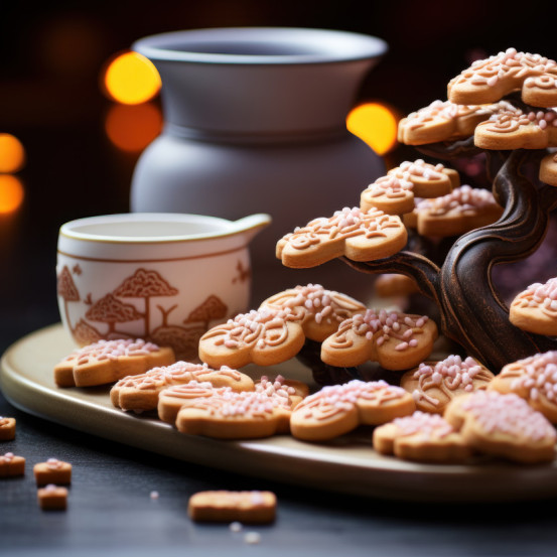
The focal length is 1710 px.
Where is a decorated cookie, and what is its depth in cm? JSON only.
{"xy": [171, 376], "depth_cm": 77.9}
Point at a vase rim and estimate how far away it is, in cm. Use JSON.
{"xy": [261, 45], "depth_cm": 98.6}
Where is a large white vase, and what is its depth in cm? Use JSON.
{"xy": [260, 136], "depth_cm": 91.1}
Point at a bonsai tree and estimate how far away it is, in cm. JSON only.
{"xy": [527, 193], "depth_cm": 80.5}
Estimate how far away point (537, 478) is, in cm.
70.8
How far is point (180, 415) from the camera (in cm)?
74.3
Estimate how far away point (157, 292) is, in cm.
83.7
